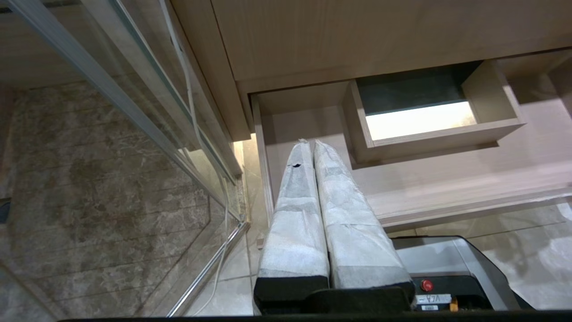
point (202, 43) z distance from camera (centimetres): 51.4
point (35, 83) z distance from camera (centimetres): 120.2
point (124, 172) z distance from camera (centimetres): 107.7
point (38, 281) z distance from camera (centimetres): 95.2
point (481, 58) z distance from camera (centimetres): 70.1
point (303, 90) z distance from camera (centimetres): 76.9
